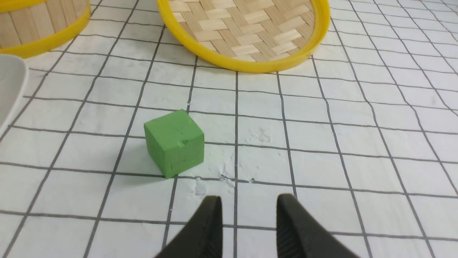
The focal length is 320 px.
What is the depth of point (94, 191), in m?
0.240
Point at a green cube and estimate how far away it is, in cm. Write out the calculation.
Pixel: (174, 133)
Edges: (162, 116), (188, 168)
Span in pixels = √((188 - 162)² + (168 - 116)²) = 58 px
Real span ≈ 4.6 cm
Distance = focal length × real span / span in pixels = 320 × 4.6 / 58 = 25.4 cm
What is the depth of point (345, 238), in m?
0.234
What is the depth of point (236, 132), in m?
0.300
